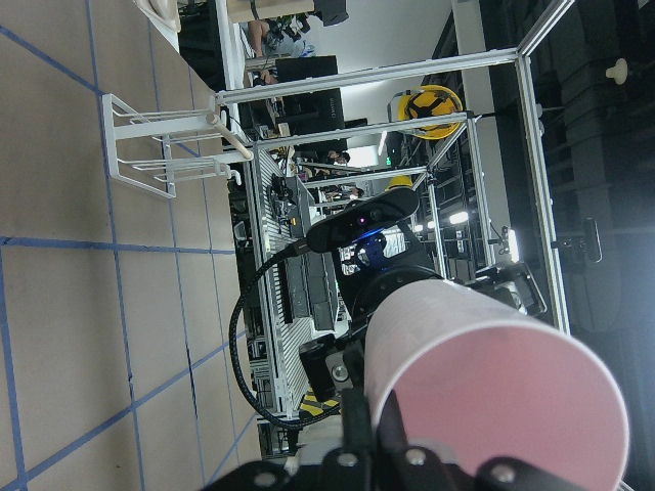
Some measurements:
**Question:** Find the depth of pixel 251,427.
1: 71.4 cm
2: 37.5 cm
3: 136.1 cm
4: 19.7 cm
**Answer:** 3: 136.1 cm

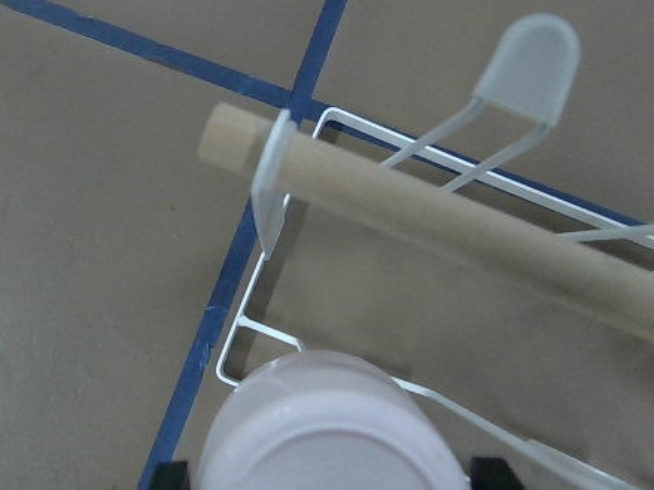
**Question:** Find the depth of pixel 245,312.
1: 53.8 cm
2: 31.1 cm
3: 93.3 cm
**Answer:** 2: 31.1 cm

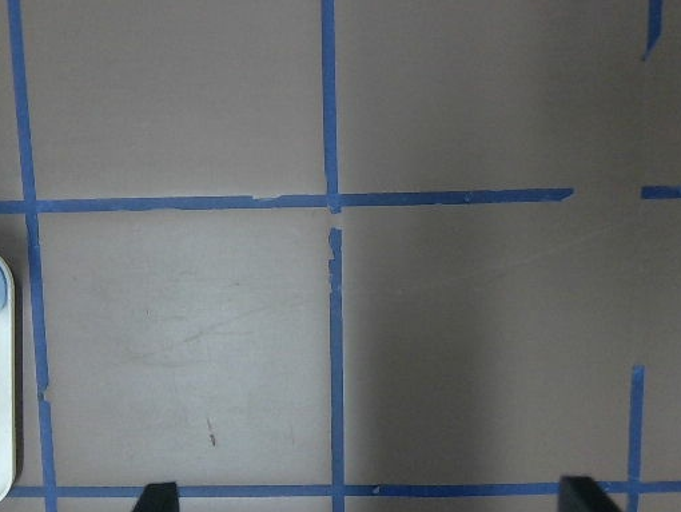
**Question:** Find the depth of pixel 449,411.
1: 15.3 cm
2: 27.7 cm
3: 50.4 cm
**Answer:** 3: 50.4 cm

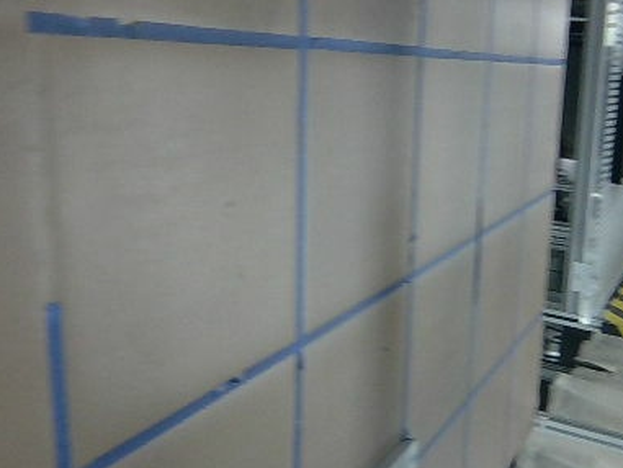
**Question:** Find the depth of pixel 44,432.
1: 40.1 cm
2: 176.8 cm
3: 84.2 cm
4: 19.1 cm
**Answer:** 1: 40.1 cm

